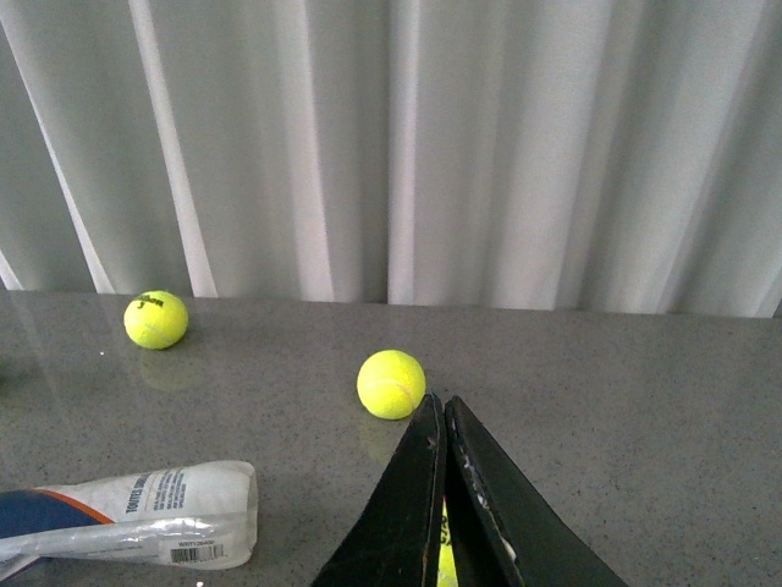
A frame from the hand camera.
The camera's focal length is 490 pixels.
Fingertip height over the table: 27.9cm
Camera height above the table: 34.7cm
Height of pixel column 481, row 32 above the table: 34.6cm
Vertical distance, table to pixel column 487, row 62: 31.6cm
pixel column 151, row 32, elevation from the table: 34.2cm
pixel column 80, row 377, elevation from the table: 0.0cm
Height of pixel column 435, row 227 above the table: 12.0cm
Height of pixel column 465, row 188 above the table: 16.9cm
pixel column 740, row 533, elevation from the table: 0.0cm
